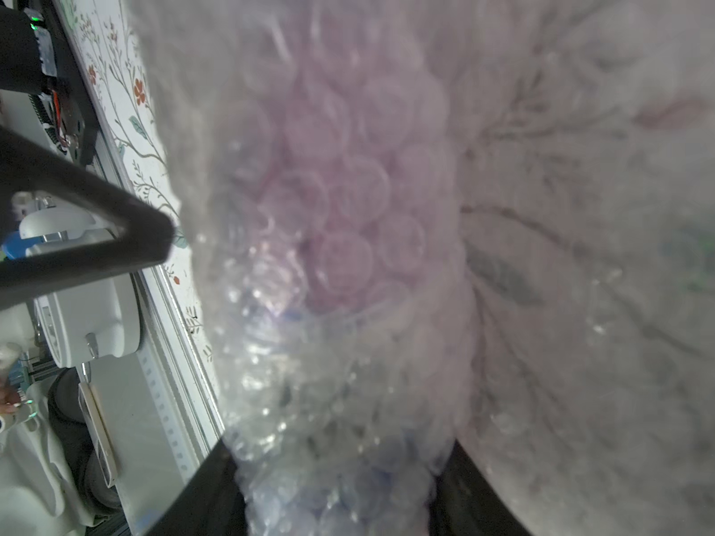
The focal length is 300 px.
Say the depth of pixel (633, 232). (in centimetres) 6.6 cm
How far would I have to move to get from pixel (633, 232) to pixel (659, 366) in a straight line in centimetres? 2.8 cm
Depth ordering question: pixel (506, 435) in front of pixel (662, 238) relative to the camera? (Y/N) N
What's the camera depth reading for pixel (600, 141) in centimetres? 6.6 cm
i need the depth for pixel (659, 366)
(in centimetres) 6.9 cm
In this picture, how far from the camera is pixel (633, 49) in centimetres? 6.0 cm
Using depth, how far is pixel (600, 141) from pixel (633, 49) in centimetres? 1.6 cm
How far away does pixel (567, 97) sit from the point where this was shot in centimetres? 6.7 cm
